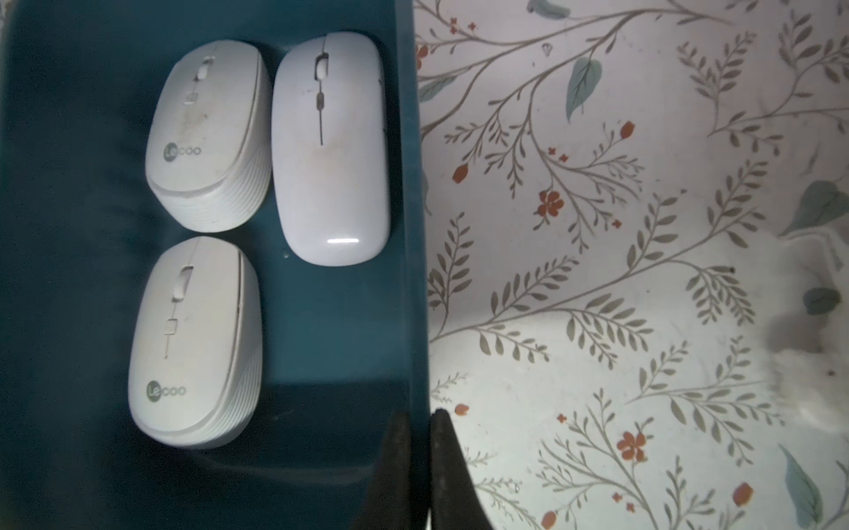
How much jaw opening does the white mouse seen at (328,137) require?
The white mouse seen at (328,137): about 0.053 metres.
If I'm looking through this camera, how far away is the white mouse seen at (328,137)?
About 0.133 metres.
